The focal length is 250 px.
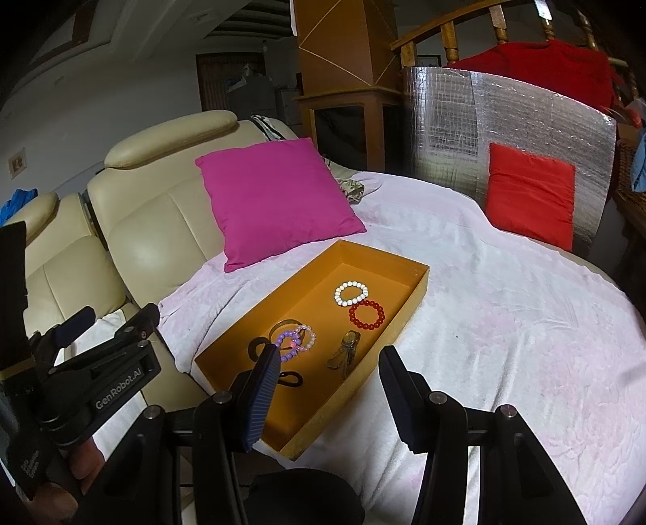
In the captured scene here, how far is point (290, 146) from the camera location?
2.193 ft

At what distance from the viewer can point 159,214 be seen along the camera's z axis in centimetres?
55.4

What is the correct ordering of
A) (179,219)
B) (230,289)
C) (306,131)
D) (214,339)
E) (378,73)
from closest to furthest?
(214,339), (230,289), (179,219), (378,73), (306,131)

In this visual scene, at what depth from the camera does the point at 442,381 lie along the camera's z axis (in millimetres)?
301

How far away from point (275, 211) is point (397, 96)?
2.803ft

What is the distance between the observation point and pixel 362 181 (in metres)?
0.802

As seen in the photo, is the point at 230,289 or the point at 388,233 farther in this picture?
the point at 388,233

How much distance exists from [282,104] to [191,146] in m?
4.053

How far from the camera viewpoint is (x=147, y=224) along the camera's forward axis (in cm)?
53.6

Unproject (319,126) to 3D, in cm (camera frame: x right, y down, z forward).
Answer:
(-3.2, -75.8, 102.2)

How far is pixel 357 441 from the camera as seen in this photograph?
10.38 inches

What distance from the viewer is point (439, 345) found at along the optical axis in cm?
35.1

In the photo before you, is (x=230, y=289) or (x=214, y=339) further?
(x=230, y=289)

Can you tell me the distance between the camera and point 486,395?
0.266 m

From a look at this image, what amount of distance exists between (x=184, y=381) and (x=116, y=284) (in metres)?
0.468

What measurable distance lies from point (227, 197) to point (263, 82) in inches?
169.09

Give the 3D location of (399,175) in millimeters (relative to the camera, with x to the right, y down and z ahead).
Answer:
(358, -535, 1098)

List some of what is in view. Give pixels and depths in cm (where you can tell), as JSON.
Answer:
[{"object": "watch", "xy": [346, 351], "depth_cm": 36.3}, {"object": "purple bead bracelet", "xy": [288, 345]}, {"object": "pale pink blanket", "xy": [505, 323], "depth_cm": 35.4}, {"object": "metal bangle", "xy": [285, 325]}, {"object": "black hair tie", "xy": [259, 348]}, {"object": "white bead bracelet", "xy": [351, 294]}]
